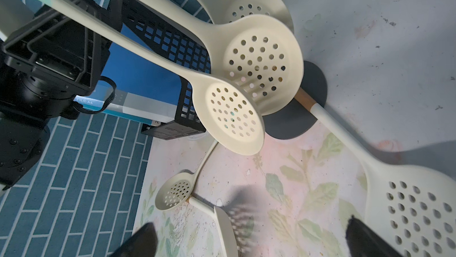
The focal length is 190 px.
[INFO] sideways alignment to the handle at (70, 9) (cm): left 13
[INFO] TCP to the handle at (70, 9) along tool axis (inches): 4
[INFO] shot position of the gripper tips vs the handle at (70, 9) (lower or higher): lower
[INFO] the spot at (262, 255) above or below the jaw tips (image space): below
